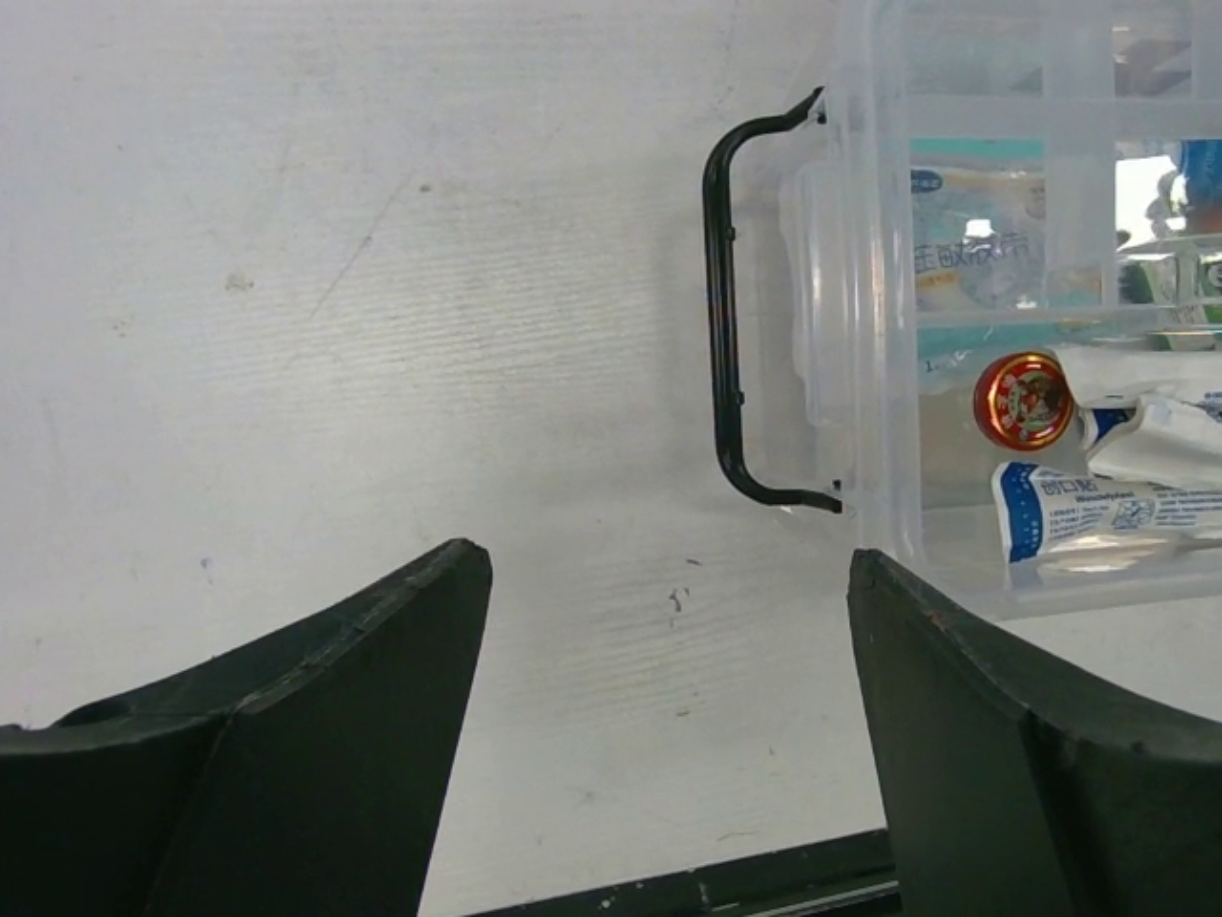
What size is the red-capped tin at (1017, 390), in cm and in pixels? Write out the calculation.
Physical span: about 2.5 cm
Endpoints: (1005, 358), (1038, 448)
Span in pixels = sqrt((1038 - 1005)^2 + (448 - 358)^2) = 96 px
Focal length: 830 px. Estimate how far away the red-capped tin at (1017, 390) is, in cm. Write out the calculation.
Depth = focal length * physical span / span in pixels = 830 * 2.5 / 96 = 21.6 cm
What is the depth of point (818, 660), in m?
0.33
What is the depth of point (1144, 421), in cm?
19.9
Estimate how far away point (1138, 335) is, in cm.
21.5
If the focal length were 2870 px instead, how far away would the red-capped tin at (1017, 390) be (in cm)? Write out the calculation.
Depth = focal length * physical span / span in pixels = 2870 * 2.5 / 96 = 74.7 cm
